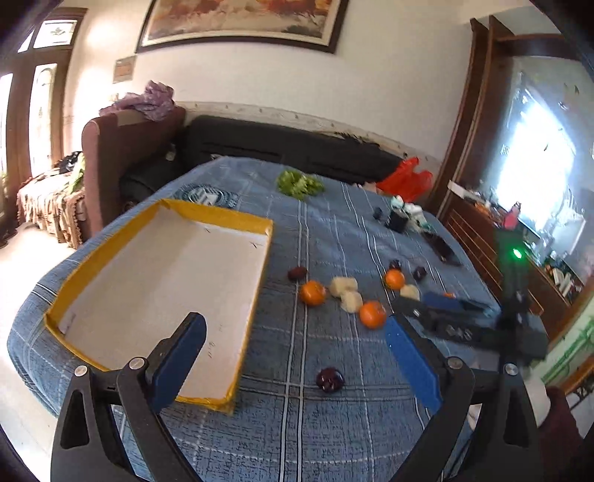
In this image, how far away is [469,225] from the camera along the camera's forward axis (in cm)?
107.9

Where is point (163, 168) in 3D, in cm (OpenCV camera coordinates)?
(-86.9, -53.5, 125.1)

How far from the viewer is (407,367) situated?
0.262ft

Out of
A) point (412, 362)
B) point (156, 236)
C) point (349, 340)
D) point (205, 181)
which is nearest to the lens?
point (412, 362)

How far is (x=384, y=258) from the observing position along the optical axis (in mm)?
456

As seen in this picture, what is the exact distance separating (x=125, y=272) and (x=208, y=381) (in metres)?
0.19

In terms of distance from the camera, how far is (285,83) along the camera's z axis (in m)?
1.44

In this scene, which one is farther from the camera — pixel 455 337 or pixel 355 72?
pixel 355 72

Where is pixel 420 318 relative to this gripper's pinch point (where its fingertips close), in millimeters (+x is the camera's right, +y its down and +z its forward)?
(115, 29, 52)

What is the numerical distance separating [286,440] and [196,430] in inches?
3.08

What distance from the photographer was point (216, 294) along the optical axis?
278 millimetres

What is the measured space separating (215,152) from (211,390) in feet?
5.43

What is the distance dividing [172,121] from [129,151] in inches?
18.99

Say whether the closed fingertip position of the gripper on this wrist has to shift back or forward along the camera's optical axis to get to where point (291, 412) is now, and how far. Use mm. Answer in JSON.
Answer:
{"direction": "forward", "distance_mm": 44}

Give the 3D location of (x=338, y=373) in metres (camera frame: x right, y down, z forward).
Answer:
(0.044, 0.127, 0.207)

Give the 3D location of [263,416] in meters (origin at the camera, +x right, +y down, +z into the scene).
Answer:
(-0.030, 0.152, 0.166)

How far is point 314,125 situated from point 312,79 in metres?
0.39

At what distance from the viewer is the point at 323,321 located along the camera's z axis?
287 millimetres

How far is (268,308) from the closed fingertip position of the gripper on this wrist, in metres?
0.16

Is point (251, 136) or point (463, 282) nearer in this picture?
point (463, 282)

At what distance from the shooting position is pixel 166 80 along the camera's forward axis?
137.3 centimetres

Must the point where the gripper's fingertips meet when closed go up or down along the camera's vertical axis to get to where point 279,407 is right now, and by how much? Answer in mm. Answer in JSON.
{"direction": "down", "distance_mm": 113}

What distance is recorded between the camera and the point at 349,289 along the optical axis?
0.32 meters

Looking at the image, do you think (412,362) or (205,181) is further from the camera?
(205,181)

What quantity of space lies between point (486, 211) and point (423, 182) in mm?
441

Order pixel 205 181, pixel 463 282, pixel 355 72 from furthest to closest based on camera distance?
1. pixel 355 72
2. pixel 205 181
3. pixel 463 282

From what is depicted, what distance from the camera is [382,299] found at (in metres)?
0.35
